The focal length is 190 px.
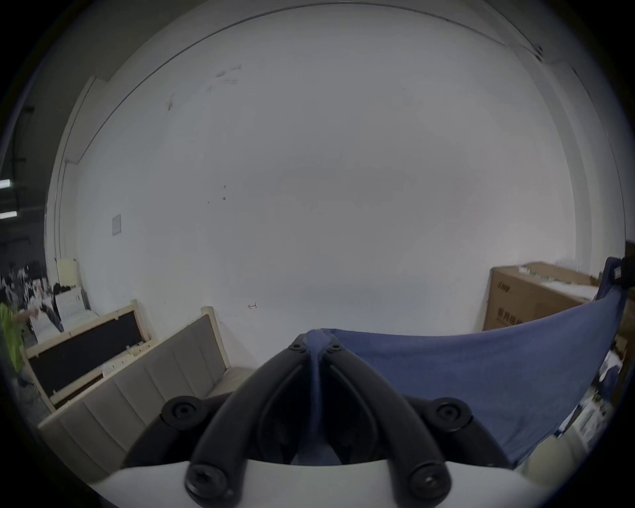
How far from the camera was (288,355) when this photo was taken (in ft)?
0.270

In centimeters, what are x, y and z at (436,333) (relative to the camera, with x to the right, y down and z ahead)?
(60.2, 40.2, 78.3)

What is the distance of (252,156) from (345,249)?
2.038 feet

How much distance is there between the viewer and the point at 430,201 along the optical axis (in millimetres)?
714

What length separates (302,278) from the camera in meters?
0.831

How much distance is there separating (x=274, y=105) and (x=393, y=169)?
2.191 ft

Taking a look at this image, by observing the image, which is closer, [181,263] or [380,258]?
[380,258]

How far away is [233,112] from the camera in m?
0.765

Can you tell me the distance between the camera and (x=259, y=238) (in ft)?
2.730

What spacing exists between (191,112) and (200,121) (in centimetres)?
15.0

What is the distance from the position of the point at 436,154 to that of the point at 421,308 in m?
0.726

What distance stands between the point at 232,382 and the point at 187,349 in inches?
12.44

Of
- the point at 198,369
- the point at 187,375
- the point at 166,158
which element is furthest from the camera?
the point at 166,158

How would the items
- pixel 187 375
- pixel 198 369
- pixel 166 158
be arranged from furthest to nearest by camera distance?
pixel 166 158 → pixel 198 369 → pixel 187 375

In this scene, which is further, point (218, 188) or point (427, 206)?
point (218, 188)

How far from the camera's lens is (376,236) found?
767 millimetres

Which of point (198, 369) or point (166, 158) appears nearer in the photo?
point (198, 369)

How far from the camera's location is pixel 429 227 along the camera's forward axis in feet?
2.396

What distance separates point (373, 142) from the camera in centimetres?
71.2

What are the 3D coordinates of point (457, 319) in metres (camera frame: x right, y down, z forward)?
(0.719, 0.332, 0.760)

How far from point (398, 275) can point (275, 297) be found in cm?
57.1

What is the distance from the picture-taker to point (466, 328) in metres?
0.757

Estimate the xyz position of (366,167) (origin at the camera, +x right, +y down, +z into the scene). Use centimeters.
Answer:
(20.7, -37.4, 73.3)
